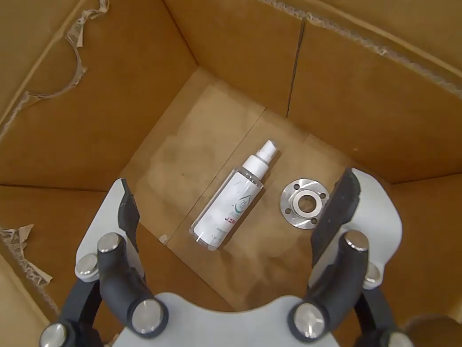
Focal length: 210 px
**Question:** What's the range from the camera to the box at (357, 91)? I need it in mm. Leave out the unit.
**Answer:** 145

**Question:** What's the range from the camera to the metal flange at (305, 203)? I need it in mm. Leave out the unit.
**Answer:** 237

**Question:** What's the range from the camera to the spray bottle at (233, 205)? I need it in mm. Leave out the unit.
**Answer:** 230

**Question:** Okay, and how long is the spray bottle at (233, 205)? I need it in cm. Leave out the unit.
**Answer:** 13.6

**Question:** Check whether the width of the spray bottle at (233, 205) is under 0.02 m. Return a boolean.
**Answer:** False

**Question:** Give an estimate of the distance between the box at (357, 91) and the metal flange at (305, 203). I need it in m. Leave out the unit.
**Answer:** 0.130

